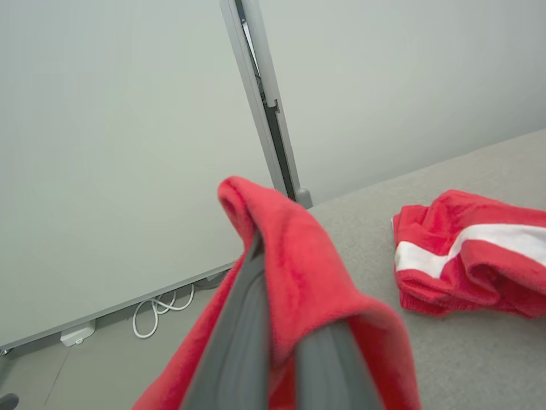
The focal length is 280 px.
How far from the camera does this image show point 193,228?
30.33 inches

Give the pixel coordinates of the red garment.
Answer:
(299, 257)

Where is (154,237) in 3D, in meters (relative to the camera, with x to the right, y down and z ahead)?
(-0.317, 0.086, 0.757)

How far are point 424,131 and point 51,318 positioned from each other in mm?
1202

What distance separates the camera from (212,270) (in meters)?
0.85

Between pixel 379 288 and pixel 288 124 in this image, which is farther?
pixel 288 124

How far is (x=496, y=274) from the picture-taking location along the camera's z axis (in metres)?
0.21

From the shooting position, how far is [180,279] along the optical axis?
0.84 metres

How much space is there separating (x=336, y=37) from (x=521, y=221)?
570mm

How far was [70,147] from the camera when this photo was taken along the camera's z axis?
0.61 m

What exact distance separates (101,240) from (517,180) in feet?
2.90

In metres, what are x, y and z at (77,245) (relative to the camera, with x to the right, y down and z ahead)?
(-0.497, 0.102, 0.716)

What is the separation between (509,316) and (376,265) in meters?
0.14

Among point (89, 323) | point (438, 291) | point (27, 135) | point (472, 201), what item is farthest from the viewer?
point (89, 323)

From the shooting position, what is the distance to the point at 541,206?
0.33 meters

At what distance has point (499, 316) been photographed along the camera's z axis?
0.24 m

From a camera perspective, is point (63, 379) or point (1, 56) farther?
point (63, 379)

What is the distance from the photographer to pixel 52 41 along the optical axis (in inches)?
20.50
